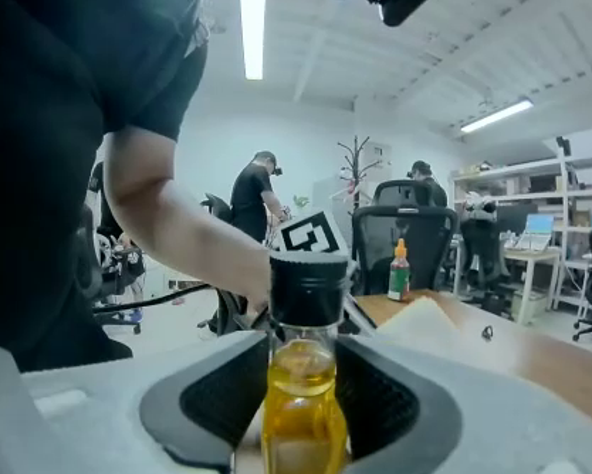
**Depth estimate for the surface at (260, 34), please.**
52.0 inches.

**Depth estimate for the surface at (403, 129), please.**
118.8 inches.

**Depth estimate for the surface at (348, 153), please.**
115.6 inches.

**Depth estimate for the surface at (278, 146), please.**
109.7 inches.

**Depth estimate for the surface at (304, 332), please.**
3.4 inches.

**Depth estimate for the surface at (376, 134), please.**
114.3 inches.

